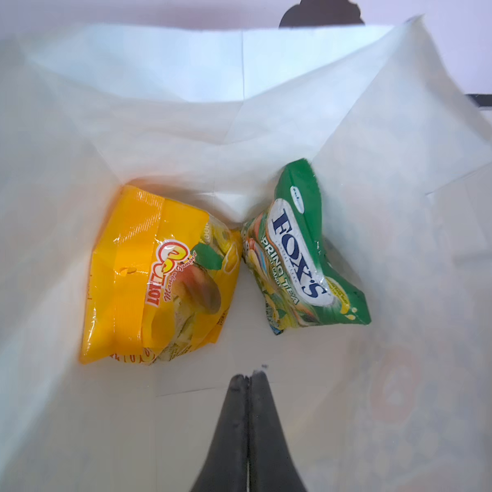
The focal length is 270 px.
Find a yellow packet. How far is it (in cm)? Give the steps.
Pixel: (163, 279)
Edges: (138, 362), (182, 203)
Size in the image = sqrt((182 - 138)^2 + (362 - 203)^2) = 165 px
Actual size ≈ 11.9 cm
Distance from the camera = focal length * actual size / size in the image = 270 * 11.9 / 165 = 19.5 cm
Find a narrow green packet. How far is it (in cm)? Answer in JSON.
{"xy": [308, 294], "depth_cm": 22.9}
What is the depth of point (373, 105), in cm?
13.0
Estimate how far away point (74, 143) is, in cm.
12.3
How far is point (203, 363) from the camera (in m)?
0.316
